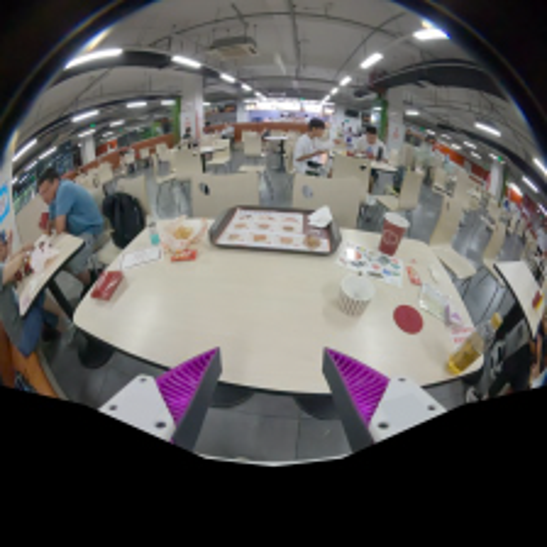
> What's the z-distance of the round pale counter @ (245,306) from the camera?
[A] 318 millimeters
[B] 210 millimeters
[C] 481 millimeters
C
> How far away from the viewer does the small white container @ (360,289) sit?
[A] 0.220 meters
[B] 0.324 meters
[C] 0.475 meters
C
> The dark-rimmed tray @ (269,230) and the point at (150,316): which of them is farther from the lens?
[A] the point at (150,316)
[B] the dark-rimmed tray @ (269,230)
B
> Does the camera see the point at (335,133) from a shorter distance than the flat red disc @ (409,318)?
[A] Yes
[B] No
B
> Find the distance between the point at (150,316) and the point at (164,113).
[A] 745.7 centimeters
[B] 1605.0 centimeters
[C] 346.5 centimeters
A
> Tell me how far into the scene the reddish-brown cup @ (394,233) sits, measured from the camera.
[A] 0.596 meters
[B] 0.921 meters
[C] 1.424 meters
A
